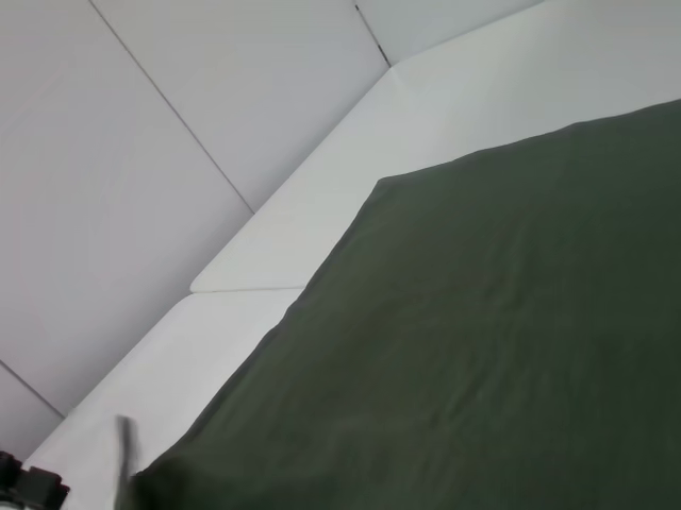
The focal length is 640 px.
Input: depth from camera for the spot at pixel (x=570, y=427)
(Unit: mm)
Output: 343 millimeters
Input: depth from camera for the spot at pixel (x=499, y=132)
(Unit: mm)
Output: 694 millimeters
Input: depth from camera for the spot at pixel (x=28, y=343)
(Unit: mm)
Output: 809 millimeters
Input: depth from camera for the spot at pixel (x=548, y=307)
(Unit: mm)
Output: 428 millimeters
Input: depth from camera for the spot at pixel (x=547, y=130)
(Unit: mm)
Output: 634 millimeters
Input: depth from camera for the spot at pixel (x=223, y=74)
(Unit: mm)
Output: 969 millimeters
